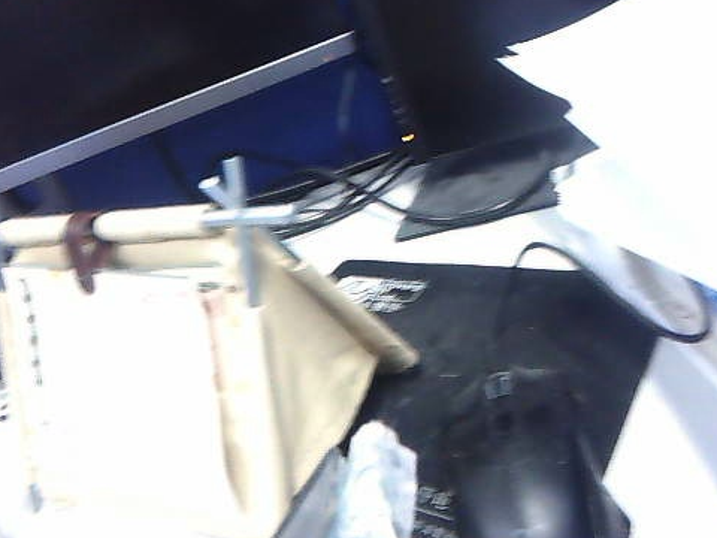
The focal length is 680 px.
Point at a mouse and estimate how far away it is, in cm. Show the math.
Location: (523, 468)
Opposite edges: (449, 480), (592, 456)
Size in pixels = √((592 - 449)² + (480 - 456)²) = 145 px
Physical size ≈ 5.6 cm
Depth = focal length · physical size / size in pixels = 680 · 5.6 / 145 = 26.3 cm
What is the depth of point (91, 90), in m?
0.51
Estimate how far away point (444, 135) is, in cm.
55.5
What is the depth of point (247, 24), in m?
0.53
